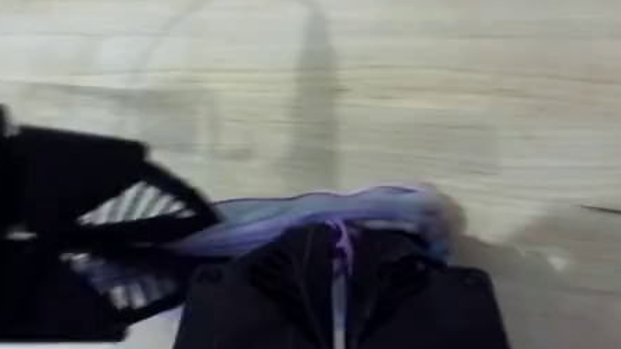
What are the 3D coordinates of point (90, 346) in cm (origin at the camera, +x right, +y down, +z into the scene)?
(-16.7, 13.2, 38.8)

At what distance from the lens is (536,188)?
0.271 metres

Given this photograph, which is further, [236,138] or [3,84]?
[3,84]

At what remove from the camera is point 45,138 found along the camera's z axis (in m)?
0.217

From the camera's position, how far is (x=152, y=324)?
36.7 cm

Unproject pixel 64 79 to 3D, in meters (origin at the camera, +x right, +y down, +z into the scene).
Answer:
(-0.216, -0.083, 0.460)

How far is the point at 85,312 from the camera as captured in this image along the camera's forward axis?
20.5 cm

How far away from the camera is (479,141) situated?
28.9 cm

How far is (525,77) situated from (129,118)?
297mm

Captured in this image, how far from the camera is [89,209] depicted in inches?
8.48

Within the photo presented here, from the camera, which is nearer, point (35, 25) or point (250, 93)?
point (250, 93)

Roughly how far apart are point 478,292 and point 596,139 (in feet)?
0.552

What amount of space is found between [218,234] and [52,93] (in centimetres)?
30.7

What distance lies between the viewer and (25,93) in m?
0.481

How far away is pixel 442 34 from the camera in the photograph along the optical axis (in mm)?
313

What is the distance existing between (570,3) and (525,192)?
110mm

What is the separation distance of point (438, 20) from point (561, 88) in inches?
3.38

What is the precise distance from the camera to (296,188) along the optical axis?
0.337m

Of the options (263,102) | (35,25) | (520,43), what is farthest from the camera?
(35,25)

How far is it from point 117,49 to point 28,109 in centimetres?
11.1

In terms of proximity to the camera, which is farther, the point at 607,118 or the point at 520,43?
the point at 520,43

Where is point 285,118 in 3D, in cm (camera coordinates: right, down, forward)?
(-1.7, -3.8, 35.1)

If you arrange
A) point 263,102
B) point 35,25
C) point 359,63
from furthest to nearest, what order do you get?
point 35,25
point 263,102
point 359,63
